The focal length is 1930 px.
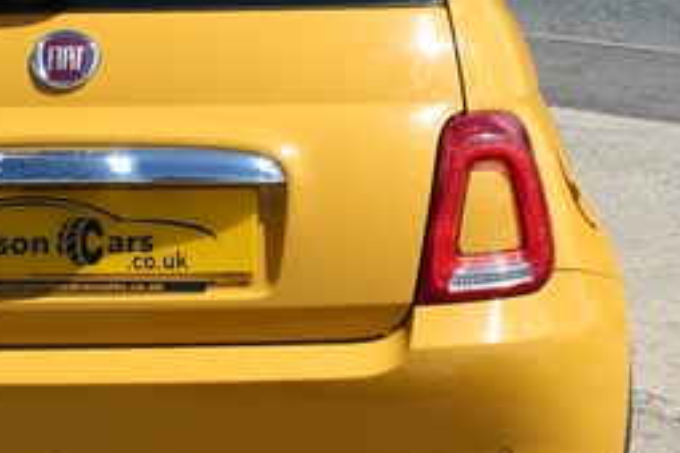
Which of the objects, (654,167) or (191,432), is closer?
(191,432)

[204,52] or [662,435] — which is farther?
[662,435]

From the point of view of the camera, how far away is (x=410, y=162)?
3.03 metres

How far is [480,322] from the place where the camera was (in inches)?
117

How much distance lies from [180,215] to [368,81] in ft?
1.25

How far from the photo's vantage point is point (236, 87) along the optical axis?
3037 millimetres

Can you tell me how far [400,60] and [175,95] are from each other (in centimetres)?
38

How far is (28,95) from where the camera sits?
3.01m

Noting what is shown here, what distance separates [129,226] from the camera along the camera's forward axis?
9.69ft

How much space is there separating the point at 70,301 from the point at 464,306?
61 centimetres

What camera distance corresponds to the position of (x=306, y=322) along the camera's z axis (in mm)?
2952

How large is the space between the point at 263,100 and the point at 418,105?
0.82ft

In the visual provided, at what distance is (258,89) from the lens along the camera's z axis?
9.97 feet

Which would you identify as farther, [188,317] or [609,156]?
[609,156]

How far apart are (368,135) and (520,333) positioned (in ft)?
1.28

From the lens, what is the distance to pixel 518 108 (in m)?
3.18

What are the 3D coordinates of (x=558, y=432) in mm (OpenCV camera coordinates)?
(334, 316, 2984)

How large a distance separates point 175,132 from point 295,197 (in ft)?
0.69

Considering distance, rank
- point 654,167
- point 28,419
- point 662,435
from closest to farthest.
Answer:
1. point 28,419
2. point 662,435
3. point 654,167

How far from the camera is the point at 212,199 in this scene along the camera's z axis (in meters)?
2.97

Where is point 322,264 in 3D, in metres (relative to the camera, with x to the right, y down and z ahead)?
(-0.03, 0.06, 2.96)

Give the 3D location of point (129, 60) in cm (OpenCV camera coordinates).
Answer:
(-33, -26, 306)

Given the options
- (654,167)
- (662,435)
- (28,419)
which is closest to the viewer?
(28,419)
